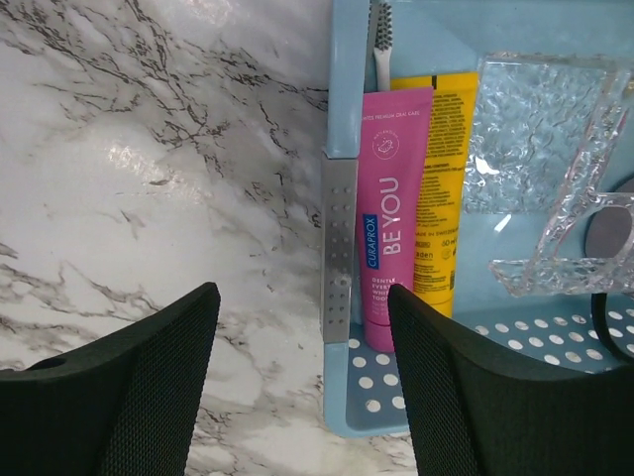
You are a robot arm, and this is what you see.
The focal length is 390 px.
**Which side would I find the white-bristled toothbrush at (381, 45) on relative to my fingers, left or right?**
Right

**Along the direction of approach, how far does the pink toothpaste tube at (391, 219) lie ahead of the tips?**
About 5.4 cm

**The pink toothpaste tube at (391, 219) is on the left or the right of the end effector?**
Right

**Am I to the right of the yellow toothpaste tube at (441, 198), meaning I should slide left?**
Nope

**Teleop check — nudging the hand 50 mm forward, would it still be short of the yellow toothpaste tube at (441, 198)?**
Yep

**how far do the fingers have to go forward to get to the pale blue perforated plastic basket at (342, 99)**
About 2.6 cm

